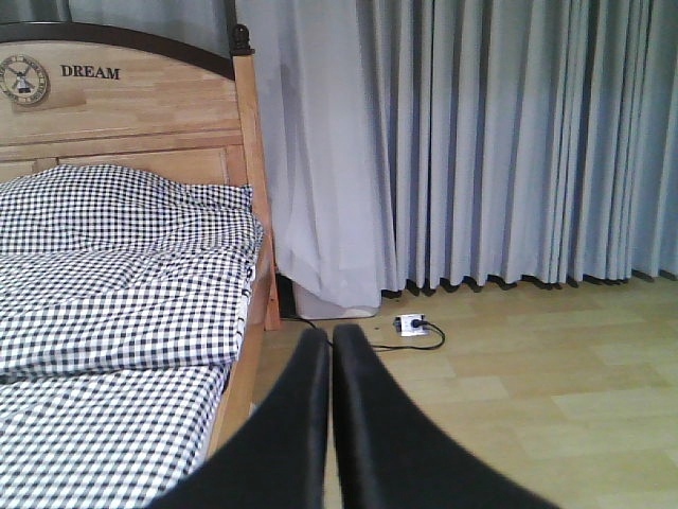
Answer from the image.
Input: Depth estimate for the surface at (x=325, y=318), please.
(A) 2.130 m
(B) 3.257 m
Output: (A) 2.130 m
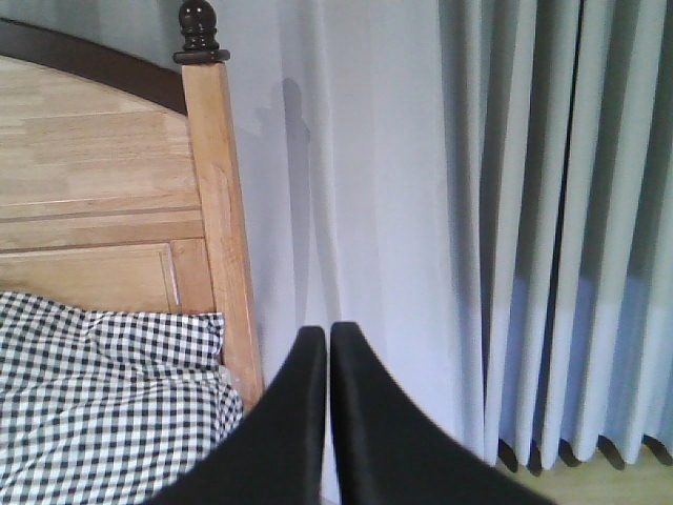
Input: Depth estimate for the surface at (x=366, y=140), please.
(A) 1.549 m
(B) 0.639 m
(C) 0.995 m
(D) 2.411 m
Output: (C) 0.995 m
